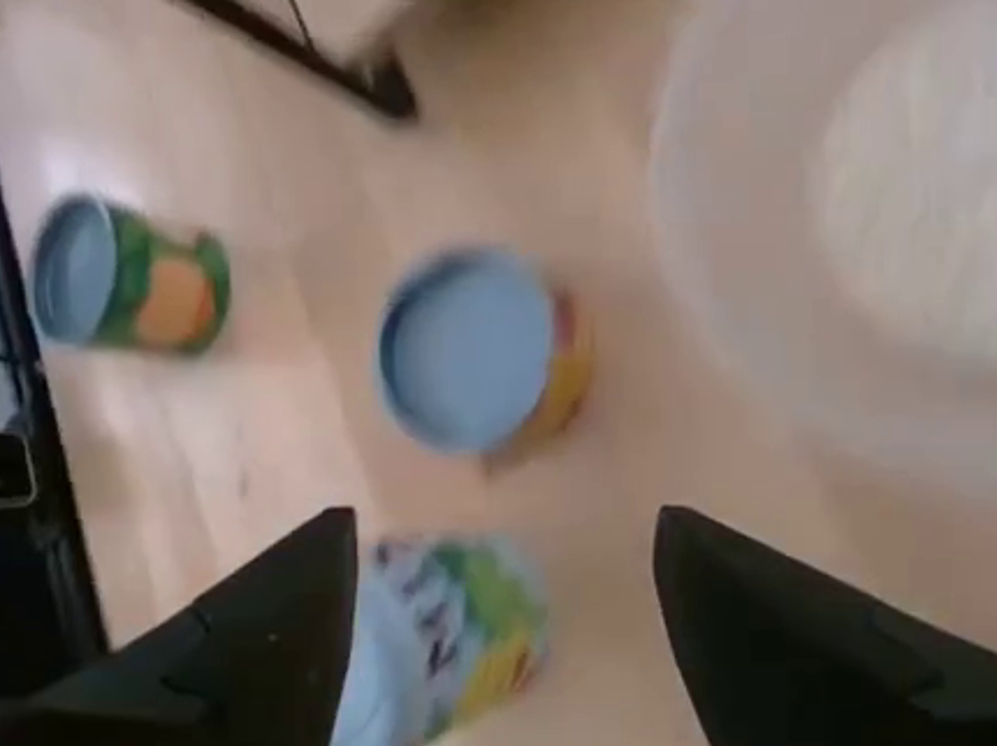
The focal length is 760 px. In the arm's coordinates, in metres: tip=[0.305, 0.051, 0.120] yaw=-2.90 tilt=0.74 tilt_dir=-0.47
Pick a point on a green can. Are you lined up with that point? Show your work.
Green can: at (131, 279)
Where the gripper would land, going straight down: (747, 519)
Gap right in the picture ≈ -0.212 m
Gap up in the picture ≈ 0.090 m
Picture right, in the arm's axes = (cos(yaw), sin(yaw)) = (cos(-2.90), sin(-2.90)) = (-0.971, -0.239)
Picture up, in the arm's axes = (-sin(yaw), cos(yaw)) = (0.239, -0.971)
Move = gap right × picture right + gap up × picture up = -0.212 × (-0.971, -0.239) + 0.090 × (0.239, -0.971) = (0.227, -0.037) m
Goal = tip + move = (0.305, 0.051) + (0.227, -0.037) = (0.532, 0.014) m
Distance to move = √(0.227² + (-0.037)²) = 0.230 m
Lined up (within 0.02 m)? 0.230 ≥ 0.02, so no
